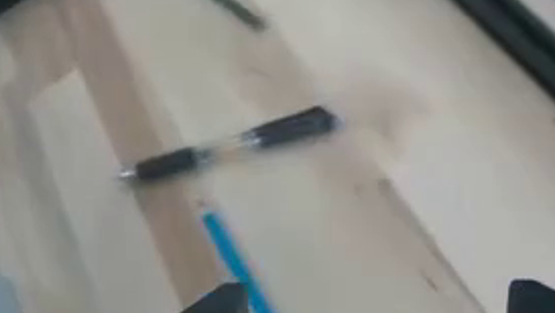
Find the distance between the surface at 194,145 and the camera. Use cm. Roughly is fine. 41 cm
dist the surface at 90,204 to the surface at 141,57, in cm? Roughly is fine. 11 cm
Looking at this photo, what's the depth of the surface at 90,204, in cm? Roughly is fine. 41 cm
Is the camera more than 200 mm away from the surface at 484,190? Yes
